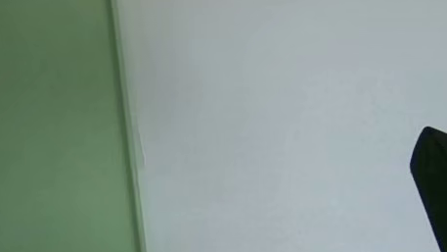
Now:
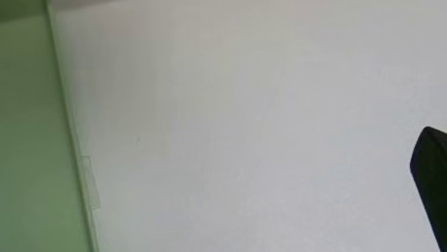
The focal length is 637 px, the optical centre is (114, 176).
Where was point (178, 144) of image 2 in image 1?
[226, 109]
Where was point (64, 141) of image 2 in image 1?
[112, 99]
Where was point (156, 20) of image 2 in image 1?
out of view
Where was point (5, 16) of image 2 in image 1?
out of view
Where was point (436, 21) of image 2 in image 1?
out of view
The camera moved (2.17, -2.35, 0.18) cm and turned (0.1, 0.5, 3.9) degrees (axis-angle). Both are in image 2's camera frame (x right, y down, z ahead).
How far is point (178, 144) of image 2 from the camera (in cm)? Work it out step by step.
Match in image 1: (226, 109)
Lens distortion: small
Without the rotation = (226, 109) rotated by (-0.1, -0.5, -3.9) degrees = (215, 103)
Parallax in y = 103 - 144 = -41 px
Pixels from centre = 103 - 176 = -73 px
Depth = (focal length * move down - pixels from centre * move ahead) / parallax = (637 * (-2.35) - (-73) * 0.18) / (-41) = (-1496.95 - (-13.14)) / (-41) = -1483.81 / (-41) = 36.2 cm
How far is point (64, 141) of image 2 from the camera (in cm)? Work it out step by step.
Match in image 1: (112, 99)
Lens distortion: small
Without the rotation = (112, 99) rotated by (-0.1, -0.5, -3.9) degrees = (101, 101)
Parallax in y = 101 - 141 = -40 px
Pixels from centre = 101 - 176 = -75 px
Depth = (focal length * move down - pixels from centre * move ahead) / parallax = (637 * (-2.35) - (-75) * 0.18) / (-40) = (-1496.95 - (-13.5)) / (-40) = -1483.45 / (-40) = 37.1 cm
